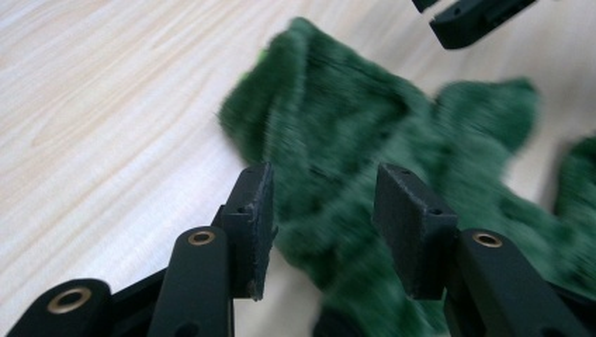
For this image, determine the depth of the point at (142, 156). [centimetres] It's about 18.6 centimetres away.
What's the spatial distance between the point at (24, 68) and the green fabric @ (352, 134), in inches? Roughly 8.8 inches in a straight line.
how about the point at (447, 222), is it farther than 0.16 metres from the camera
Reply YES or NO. NO.
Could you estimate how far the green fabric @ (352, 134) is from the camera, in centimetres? Somewhere near 15.7 centimetres.
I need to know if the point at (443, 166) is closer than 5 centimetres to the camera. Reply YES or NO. NO.
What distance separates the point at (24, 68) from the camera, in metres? 0.206 metres.
